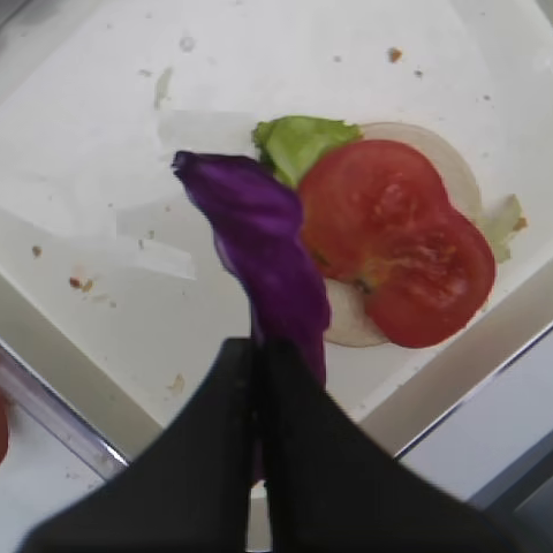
End to end, the tomato slice @ [384, 233] spans about 0.089m.
The breadth of the tomato slice @ [384, 233] is about 0.049m.
